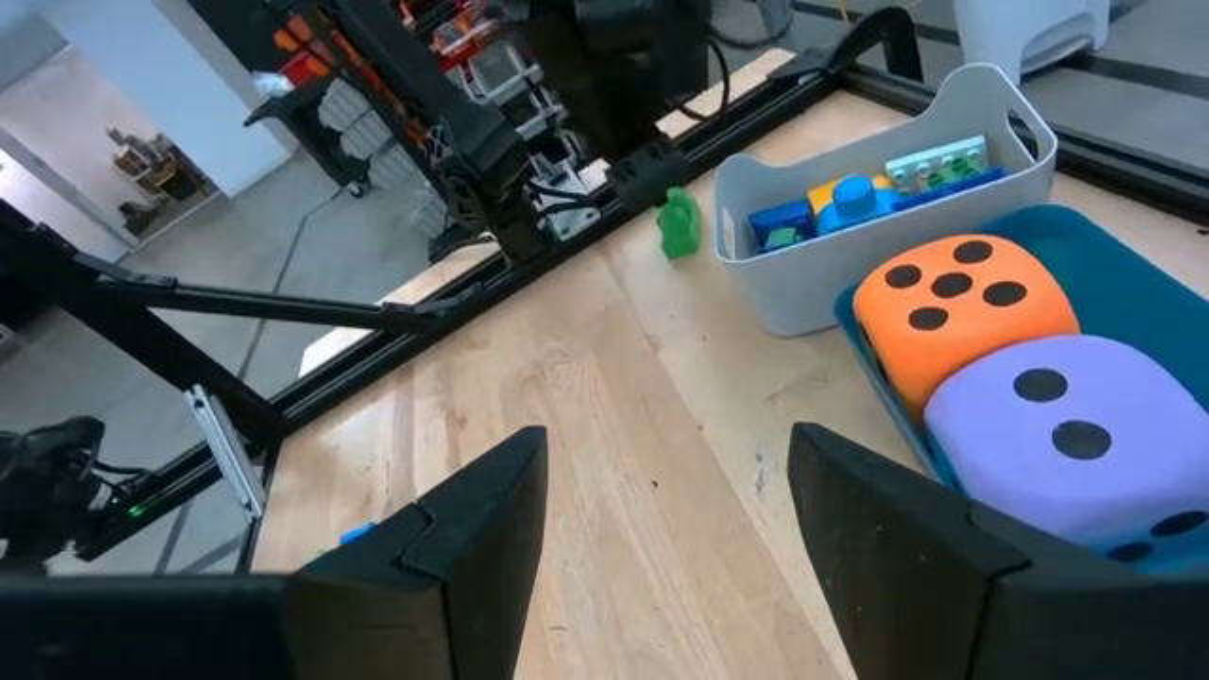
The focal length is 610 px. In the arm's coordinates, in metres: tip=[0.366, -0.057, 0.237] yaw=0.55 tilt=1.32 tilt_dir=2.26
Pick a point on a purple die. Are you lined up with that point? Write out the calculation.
Purple die: pixel (1068, 425)
Where the gripper would land if it went straight down: below the image
Offset right in the image ~ 0.103 m
Offset up in the image ~ 0.082 m
Image right, in the arm's axes = (cos(yaw), sin(yaw)) = (cos(0.55), sin(0.55)) = (0.853, 0.523)
Image up, in the arm's axes = (-sin(yaw), cos(yaw)) = (-0.523, 0.853)
Move = offset right * image right + offset up * image up = 0.103 * (0.853, 0.523) + 0.082 * (-0.523, 0.853) = (0.045, 0.124) m
New position = tip + move = (0.366, -0.057) + (0.045, 0.124) = (0.411, 0.067) m
Length of the move = sqrt(0.045**2 + 0.124**2) = 0.132 m
Lined up (within 0.02 m)? 0.132 >= 0.02, so no
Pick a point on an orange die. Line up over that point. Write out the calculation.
Orange die: pixel (964, 299)
Where the gripper would land if it went straight down: below the image
Offset right in the image ~ 0.102 m
Offset up in the image ~ 0.158 m
Image right, in the arm's axes = (cos(yaw), sin(yaw)) = (cos(0.55), sin(0.55)) = (0.853, 0.523)
Image up, in the arm's axes = (-sin(yaw), cos(yaw)) = (-0.523, 0.853)
Move = offset right * image right + offset up * image up = 0.102 * (0.853, 0.523) + 0.158 * (-0.523, 0.853) = (0.004, 0.188) m
New position = tip + move = (0.366, -0.057) + (0.004, 0.188) = (0.370, 0.131) m
Length of the move = sqrt(0.004**2 + 0.188**2) = 0.188 m
Lined up to begin with (within 0.02 m)? 0.188 >= 0.02, so no
